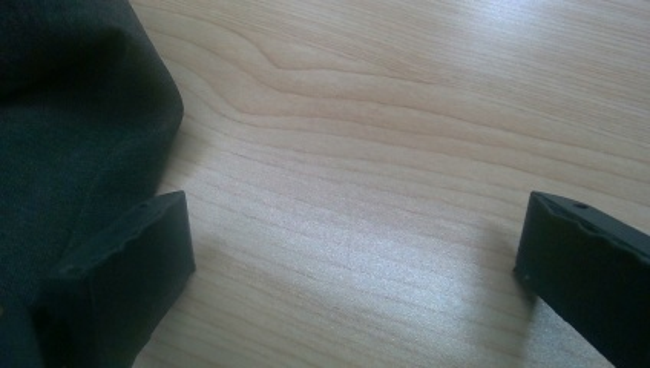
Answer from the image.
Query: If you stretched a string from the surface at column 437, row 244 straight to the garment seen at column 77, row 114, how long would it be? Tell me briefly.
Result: Roughly 11.6 centimeters.
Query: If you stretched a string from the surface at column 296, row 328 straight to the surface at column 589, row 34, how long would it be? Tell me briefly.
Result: Roughly 16.3 centimeters.
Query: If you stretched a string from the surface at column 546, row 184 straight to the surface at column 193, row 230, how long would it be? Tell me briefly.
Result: Roughly 11.5 centimeters.
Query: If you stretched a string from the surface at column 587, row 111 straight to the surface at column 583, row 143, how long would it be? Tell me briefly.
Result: Roughly 1.5 centimeters.
